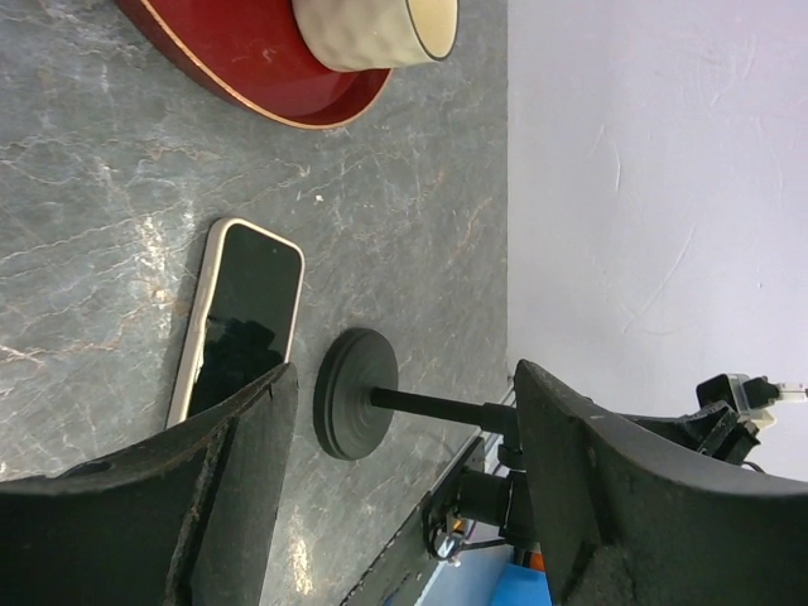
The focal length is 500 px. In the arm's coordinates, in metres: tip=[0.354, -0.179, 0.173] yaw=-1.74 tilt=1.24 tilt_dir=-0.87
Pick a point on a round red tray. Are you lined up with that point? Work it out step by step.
Round red tray: pixel (243, 47)
Spot straight below the gripper: (93, 335)
Error right in the picture ~ 0.087 m
Error up in the picture ~ 0.159 m
Picture right, in the arm's axes = (cos(yaw), sin(yaw)) = (cos(-1.74), sin(-1.74)) = (-0.168, -0.986)
Picture up, in the arm's axes = (-sin(yaw), cos(yaw)) = (0.986, -0.168)
Move = error right * picture right + error up * picture up = 0.087 * (-0.168, -0.986) + 0.159 * (0.986, -0.168) = (0.142, -0.112) m
New position = tip + move = (0.354, -0.179) + (0.142, -0.112) = (0.496, -0.291) m
Distance to move = sqrt(0.142**2 + (-0.112)**2) = 0.181 m
Lined up (within 0.02 m)? 0.181 >= 0.02, so no
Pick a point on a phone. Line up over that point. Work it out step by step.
Phone: pixel (250, 278)
Spot straight below the gripper: (93, 335)
Error right in the picture ~ 0.088 m
Error up in the picture ~ 0.024 m
Picture right, in the arm's axes = (cos(yaw), sin(yaw)) = (cos(-1.74), sin(-1.74)) = (-0.168, -0.986)
Picture up, in the arm's axes = (-sin(yaw), cos(yaw)) = (0.986, -0.168)
Move = error right * picture right + error up * picture up = 0.088 * (-0.168, -0.986) + 0.024 * (0.986, -0.168) = (0.009, -0.091) m
New position = tip + move = (0.354, -0.179) + (0.009, -0.091) = (0.363, -0.270) m
Distance to move = sqrt(0.009**2 + (-0.091)**2) = 0.091 m
Lined up before moving (within 0.02 m)? 0.091 >= 0.02, so no
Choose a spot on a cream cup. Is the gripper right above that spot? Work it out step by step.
Cream cup: pixel (351, 34)
Spot straight below the gripper: (93, 335)
Error right in the picture ~ 0.139 m
Error up in the picture ~ 0.178 m
Picture right, in the arm's axes = (cos(yaw), sin(yaw)) = (cos(-1.74), sin(-1.74)) = (-0.168, -0.986)
Picture up, in the arm's axes = (-sin(yaw), cos(yaw)) = (0.986, -0.168)
Move = error right * picture right + error up * picture up = 0.139 * (-0.168, -0.986) + 0.178 * (0.986, -0.168) = (0.152, -0.167) m
New position = tip + move = (0.354, -0.179) + (0.152, -0.167) = (0.506, -0.346) m
Distance to move = sqrt(0.152**2 + (-0.167)**2) = 0.226 m
Lined up (within 0.02 m)? 0.226 >= 0.02, so no
